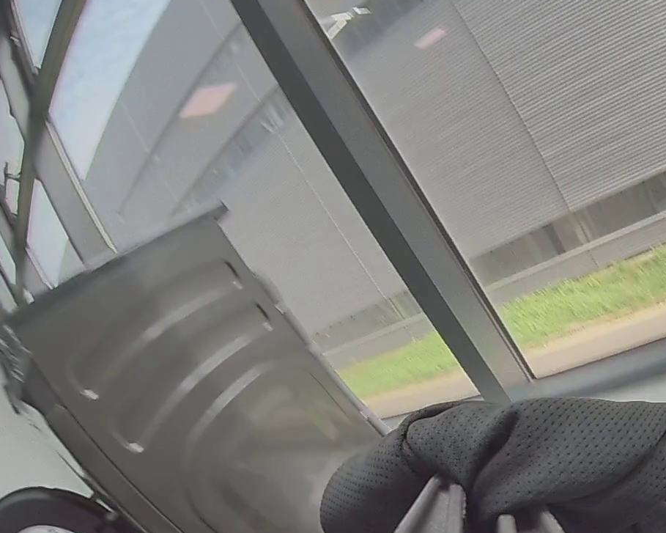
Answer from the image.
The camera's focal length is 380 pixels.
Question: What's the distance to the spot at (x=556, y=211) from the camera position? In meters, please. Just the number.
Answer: 0.722

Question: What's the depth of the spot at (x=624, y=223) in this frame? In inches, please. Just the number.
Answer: 25.3

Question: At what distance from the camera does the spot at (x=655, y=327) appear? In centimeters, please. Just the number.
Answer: 67.8

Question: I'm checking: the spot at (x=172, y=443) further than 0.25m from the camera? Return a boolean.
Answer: True

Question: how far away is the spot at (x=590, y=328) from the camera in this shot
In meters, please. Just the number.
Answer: 0.786

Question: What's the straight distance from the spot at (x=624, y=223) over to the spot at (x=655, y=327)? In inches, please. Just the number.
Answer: 11.4

